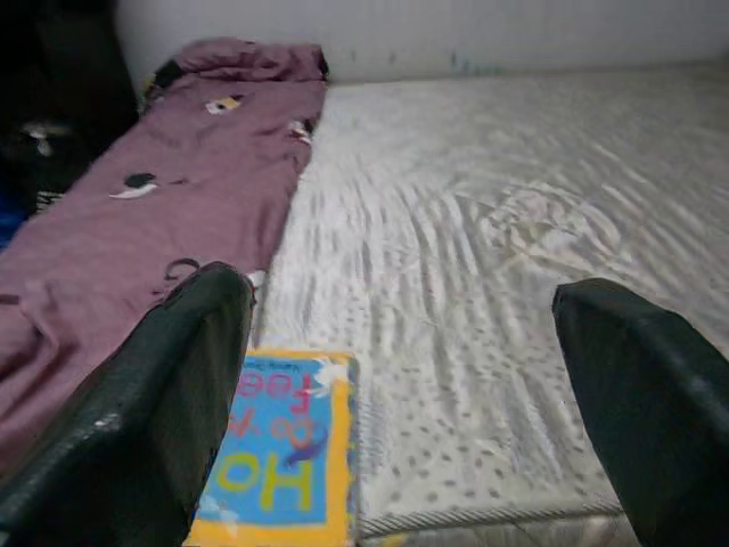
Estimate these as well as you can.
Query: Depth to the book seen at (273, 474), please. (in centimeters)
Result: 35.4
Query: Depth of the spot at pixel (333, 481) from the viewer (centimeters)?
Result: 35.3
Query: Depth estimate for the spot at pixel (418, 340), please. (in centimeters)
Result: 48.8
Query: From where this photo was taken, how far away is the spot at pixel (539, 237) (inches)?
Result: 25.4
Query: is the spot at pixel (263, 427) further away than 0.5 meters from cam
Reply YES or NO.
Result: NO
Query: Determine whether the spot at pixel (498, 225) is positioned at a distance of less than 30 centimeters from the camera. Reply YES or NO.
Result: NO
